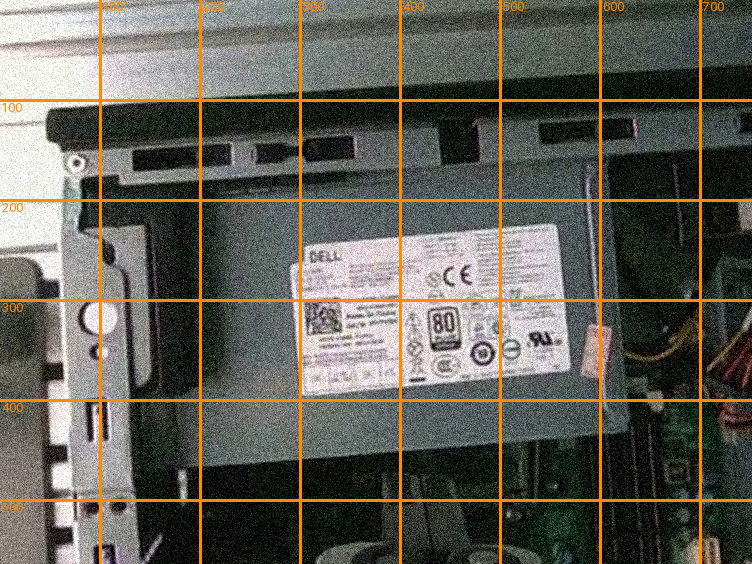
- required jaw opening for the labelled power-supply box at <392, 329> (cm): 7.8
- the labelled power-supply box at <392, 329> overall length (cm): 11.9
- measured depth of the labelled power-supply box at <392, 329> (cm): 21.6
